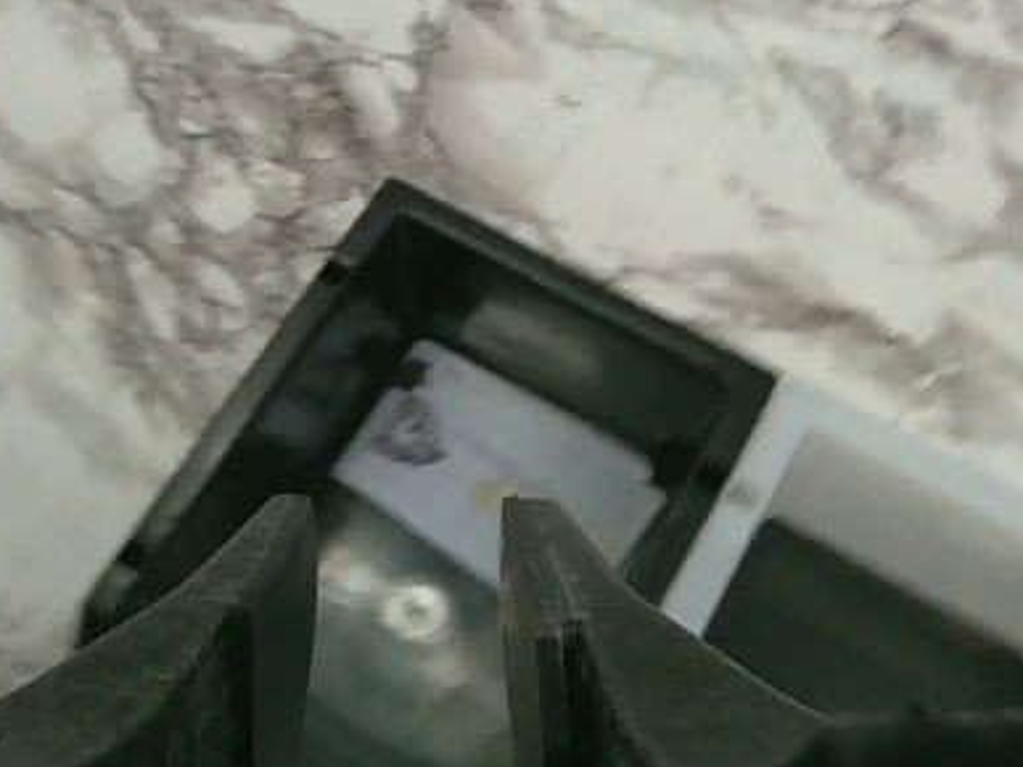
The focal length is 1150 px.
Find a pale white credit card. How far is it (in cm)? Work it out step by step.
Pixel: (458, 448)
Opposite edges: (450, 556), (549, 406)
Apparent span = sqrt((549 - 450)^2 + (556 - 406)^2) = 180 px
Real span ≈ 5.8 cm
Depth = focal length * real span / apparent span = 1150 * 5.8 / 180 = 37.1 cm
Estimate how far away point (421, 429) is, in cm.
36.9
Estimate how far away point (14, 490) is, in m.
0.369
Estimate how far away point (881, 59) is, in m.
0.423
